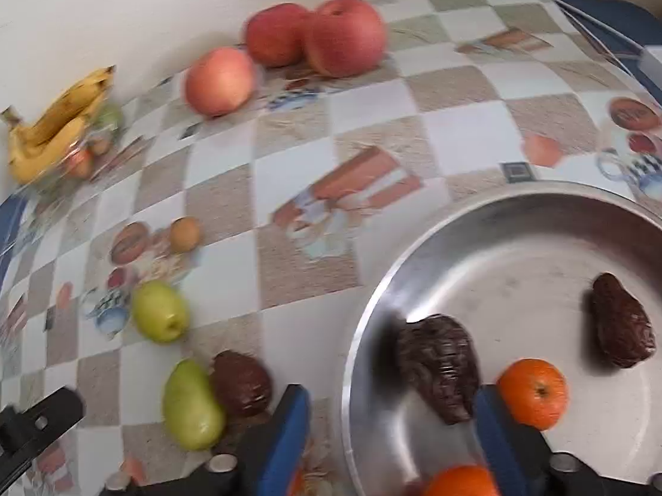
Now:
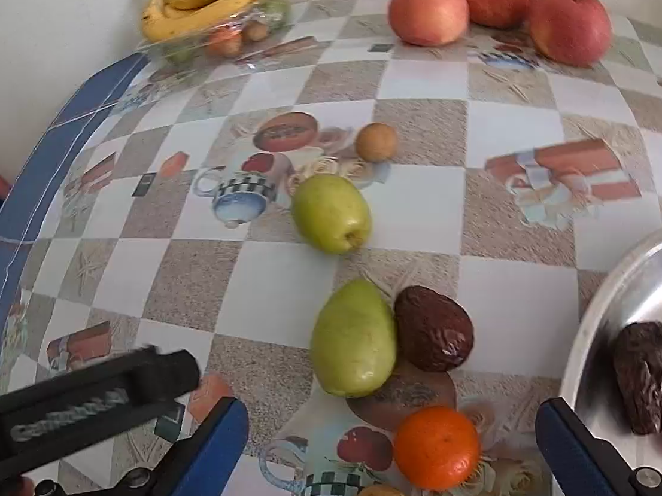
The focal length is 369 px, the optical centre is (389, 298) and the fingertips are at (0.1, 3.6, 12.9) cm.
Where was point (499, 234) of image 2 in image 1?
[288, 279]
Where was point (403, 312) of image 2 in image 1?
[215, 377]
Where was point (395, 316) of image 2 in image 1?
[213, 381]
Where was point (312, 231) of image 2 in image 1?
[147, 332]
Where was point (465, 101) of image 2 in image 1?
[250, 163]
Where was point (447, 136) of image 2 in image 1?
[239, 204]
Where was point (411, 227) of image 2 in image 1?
[223, 298]
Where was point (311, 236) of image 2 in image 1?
[148, 335]
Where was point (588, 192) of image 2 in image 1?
[365, 207]
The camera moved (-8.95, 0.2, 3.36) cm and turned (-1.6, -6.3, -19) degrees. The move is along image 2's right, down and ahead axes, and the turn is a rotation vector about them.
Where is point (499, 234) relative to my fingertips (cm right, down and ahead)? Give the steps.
In image 1: (288, 279)
Lens distortion: small
With the camera's turn undone = (288, 279) rotated by (1.6, 6.3, 19) degrees = (343, 245)
Shift in x = 343 - 499 = -156 px
Pixels from centre = 343 - 389 = -46 px
Depth = (focal length * move right - pixels from centre * move ahead) / shift = (369 * (-8.95) - (-46) * 3.36) / (-156) = (-3302.55 - (-154.56)) / (-156) = -3147.99 / (-156) = 20.2 cm
Right of the camera: about 6.3 cm
Down from the camera: about -3.7 cm
From the fingertips = (right, down, depth) - fingertips = (6.3, -3.7, 20.2) - (0.1, 3.6, 12.9) = (6.2, -7.3, 7.3) cm
If I closed now, would that point be between the fingertips? no
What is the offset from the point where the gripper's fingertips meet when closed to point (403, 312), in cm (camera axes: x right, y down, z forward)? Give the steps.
In image 1: (215, 377)
Lens distortion: too large to triangulate
Depth: about 15.8 cm
Right of the camera = (x - centre x) * depth / focal length = (403 - 389) * 15.8 / 369 = 0.6 cm
Down from the camera = (y - centre y) * depth / focal length = (312 - 298) * 15.8 / 369 = 0.6 cm
From the fingertips = (right, down, depth) - fingertips = (0.6, 0.6, 15.8) - (0.1, 3.6, 12.9) = (0.5, -3.0, 2.9) cm
If I closed now, would that point be between the fingertips? no
